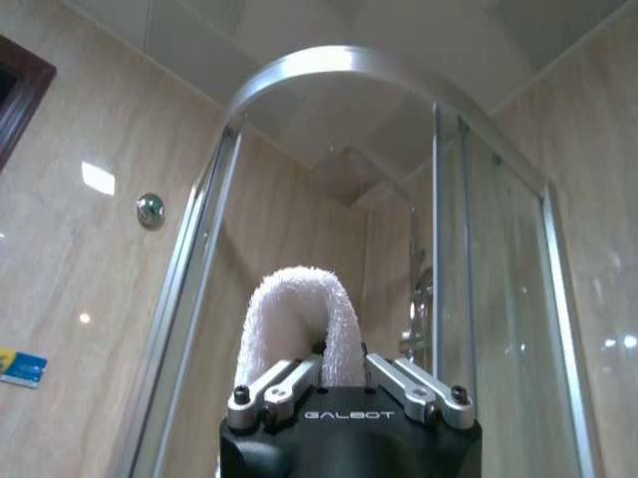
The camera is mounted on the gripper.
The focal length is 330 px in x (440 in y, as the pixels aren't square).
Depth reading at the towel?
The picture puts the towel at a depth of 183mm.
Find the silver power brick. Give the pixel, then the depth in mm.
I can't answer that: there isn't a silver power brick in the photo.
